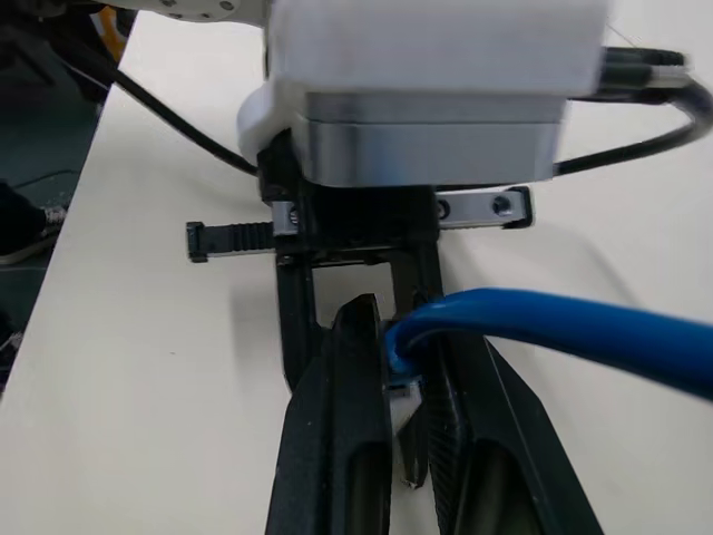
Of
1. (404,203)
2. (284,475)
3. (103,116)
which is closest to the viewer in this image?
(284,475)

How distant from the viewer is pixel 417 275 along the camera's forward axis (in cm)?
12.7

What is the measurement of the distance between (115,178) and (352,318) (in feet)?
0.65

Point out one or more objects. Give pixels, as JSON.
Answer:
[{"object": "blue cable", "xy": [556, 329]}]

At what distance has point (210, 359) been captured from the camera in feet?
0.54

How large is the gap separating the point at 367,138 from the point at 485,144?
0.02 meters

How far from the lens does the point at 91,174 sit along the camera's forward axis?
0.23 metres

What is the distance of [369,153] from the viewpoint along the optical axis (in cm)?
7.4

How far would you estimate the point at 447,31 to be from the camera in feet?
0.20

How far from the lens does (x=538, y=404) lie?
0.07 m

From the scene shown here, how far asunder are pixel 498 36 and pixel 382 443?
2.35 inches

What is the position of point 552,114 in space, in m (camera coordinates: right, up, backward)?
(0.034, 0.026, -0.074)

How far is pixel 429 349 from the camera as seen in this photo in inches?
2.99

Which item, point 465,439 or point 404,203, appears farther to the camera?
point 404,203

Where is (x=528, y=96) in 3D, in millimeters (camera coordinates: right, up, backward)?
(29, 28, -71)

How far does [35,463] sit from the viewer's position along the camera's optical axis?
0.15 metres

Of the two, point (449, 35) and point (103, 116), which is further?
point (103, 116)
